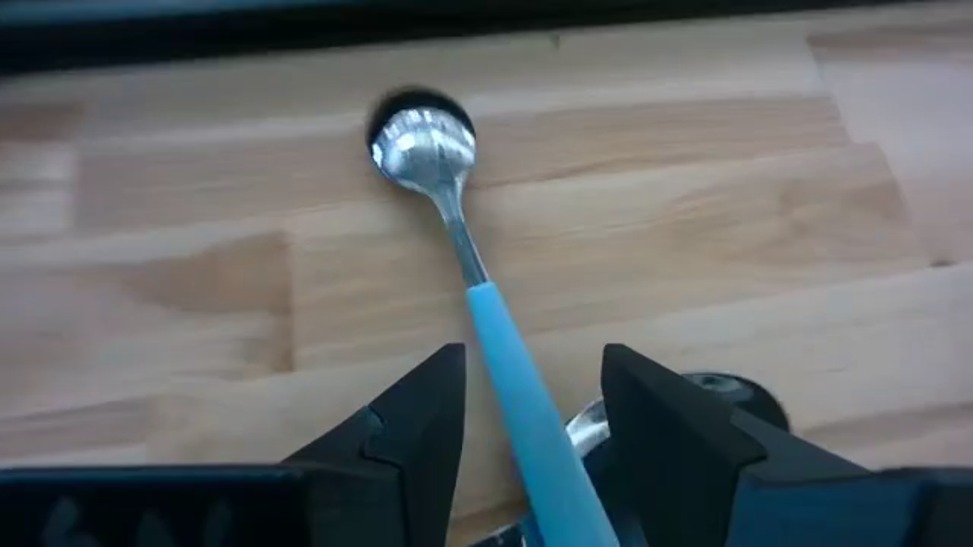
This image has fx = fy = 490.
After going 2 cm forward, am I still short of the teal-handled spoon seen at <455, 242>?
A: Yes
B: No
A: Yes

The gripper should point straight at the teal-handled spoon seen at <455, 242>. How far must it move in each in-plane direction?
Left 2.0 cm, up 1.9 cm.

